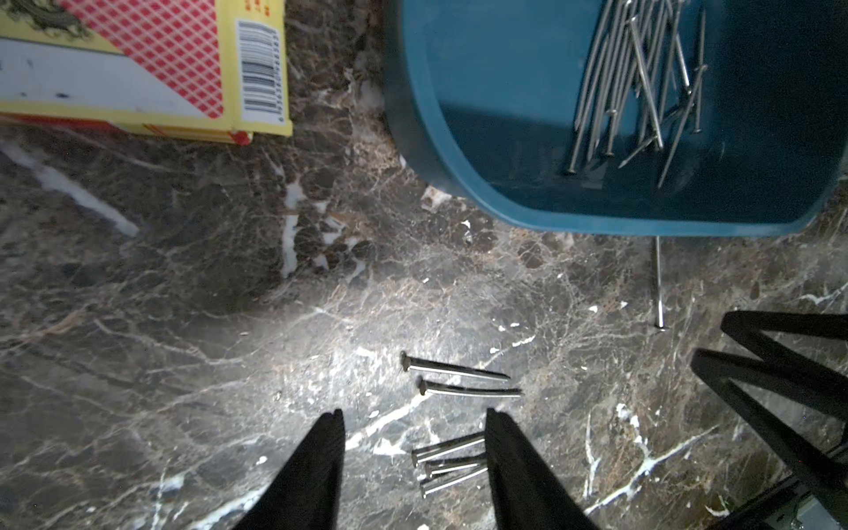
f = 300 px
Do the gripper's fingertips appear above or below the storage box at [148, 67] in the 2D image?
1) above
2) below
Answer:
2) below
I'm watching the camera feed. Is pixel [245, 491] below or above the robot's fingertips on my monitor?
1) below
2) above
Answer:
1) below
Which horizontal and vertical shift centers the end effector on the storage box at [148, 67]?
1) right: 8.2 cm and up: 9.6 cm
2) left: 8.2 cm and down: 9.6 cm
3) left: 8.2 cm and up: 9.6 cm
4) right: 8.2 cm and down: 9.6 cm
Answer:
3) left: 8.2 cm and up: 9.6 cm
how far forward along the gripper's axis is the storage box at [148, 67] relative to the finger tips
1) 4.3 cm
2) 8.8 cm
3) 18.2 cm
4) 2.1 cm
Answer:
1) 4.3 cm
